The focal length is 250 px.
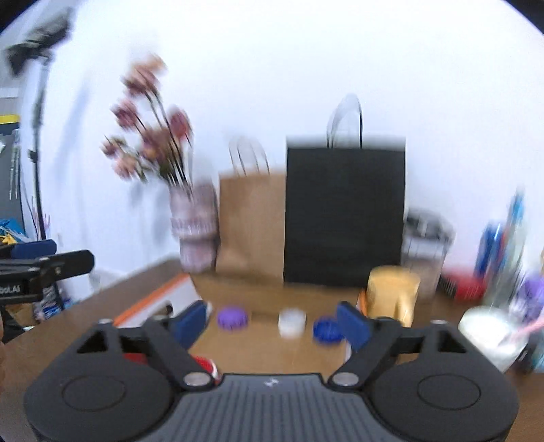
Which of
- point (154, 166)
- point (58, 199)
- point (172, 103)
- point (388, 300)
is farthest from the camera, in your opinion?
point (58, 199)

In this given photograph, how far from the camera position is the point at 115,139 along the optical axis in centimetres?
62.2

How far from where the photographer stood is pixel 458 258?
0.527 metres

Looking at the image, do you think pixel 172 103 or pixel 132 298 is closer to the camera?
pixel 132 298

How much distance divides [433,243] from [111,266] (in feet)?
4.174

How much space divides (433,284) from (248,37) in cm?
82.0

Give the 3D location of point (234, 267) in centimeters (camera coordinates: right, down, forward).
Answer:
(-10.1, 5.8, 66.6)

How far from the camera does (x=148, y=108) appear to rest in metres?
0.716

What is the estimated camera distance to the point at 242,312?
0.445 m

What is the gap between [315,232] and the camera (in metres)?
0.535

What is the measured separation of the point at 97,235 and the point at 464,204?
1.448m

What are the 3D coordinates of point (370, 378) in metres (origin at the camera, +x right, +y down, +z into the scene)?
(0.027, 0.036, 0.058)

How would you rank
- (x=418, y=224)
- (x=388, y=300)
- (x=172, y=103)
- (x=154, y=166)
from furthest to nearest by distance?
(x=172, y=103) → (x=154, y=166) → (x=418, y=224) → (x=388, y=300)

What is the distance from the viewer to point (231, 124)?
650 millimetres

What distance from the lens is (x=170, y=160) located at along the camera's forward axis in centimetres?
58.9

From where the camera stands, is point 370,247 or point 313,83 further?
point 313,83

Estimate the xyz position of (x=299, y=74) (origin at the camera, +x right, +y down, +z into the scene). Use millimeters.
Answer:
(67, -442, 547)

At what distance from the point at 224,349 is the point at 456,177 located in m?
0.625

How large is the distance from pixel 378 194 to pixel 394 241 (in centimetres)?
10.0

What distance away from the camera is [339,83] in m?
0.521

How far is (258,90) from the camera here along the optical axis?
596 millimetres

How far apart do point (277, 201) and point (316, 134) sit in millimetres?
197
